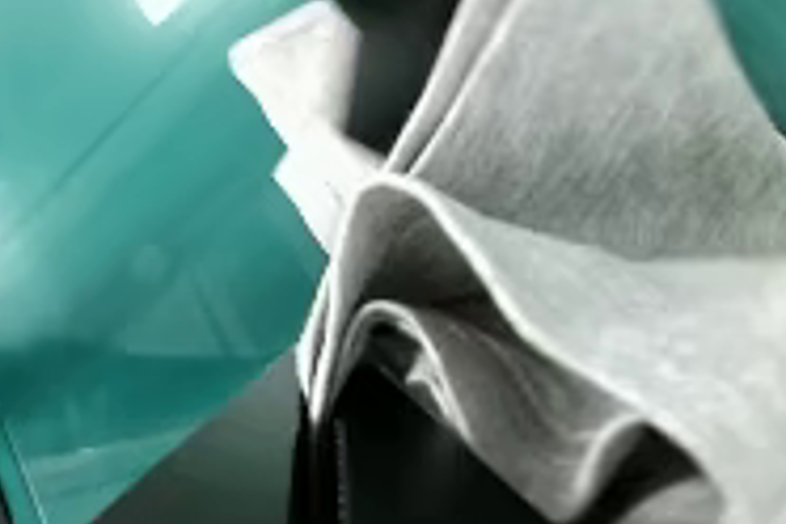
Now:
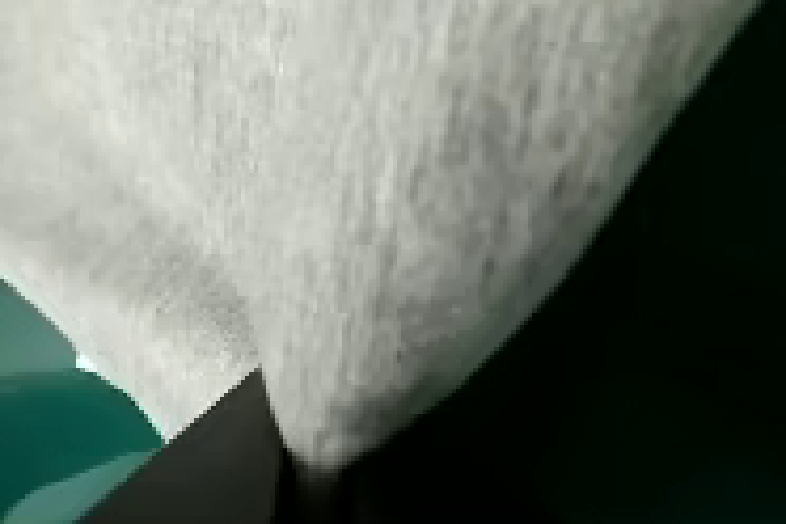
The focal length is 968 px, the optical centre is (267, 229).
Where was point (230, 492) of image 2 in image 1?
on the gripper
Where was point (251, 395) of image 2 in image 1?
on the gripper
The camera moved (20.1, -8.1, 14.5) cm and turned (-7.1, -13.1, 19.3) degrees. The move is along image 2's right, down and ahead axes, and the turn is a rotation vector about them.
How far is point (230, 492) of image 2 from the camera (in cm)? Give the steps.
In image 1: it moves with the camera, so can't triangulate
Estimated depth ≈ 11.2 cm
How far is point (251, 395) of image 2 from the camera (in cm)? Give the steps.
In image 1: it moves with the camera, so can't triangulate
Estimated depth ≈ 14.6 cm
